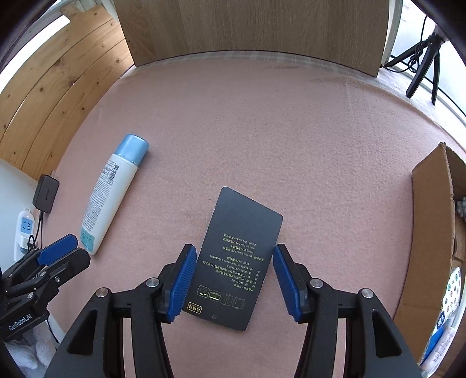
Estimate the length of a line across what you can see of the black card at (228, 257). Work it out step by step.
True span: about 4.6 cm
Edge pixels: (200, 248), (267, 271)
Span in pixels = sqrt((267 - 200)^2 + (271 - 248)^2) = 71 px
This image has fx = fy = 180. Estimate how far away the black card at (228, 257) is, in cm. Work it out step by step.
Depth = focal length * true span / span in pixels = 180 * 4.6 / 71 = 11.7 cm
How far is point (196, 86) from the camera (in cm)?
21.8
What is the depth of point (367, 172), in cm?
13.8
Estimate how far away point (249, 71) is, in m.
0.213
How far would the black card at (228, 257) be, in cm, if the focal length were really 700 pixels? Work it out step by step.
Depth = focal length * true span / span in pixels = 700 * 4.6 / 71 = 45.4 cm
